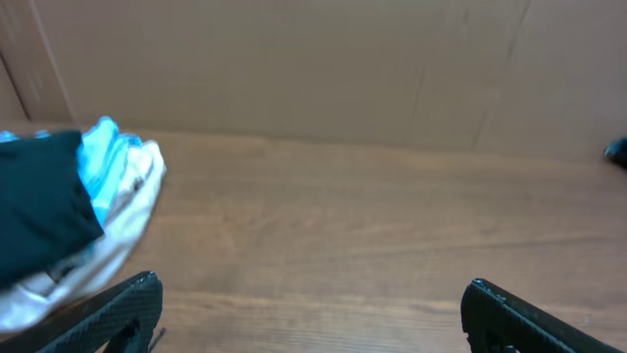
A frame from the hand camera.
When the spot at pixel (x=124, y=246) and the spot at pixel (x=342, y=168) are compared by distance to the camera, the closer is the spot at pixel (x=124, y=246).
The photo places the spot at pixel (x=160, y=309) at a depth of 10 centimeters.
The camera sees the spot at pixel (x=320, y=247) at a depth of 38 centimeters.
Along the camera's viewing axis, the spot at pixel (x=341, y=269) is 36 centimeters out.
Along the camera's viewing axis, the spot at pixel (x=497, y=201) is 51 centimeters out.
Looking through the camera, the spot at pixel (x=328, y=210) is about 45 centimeters away.
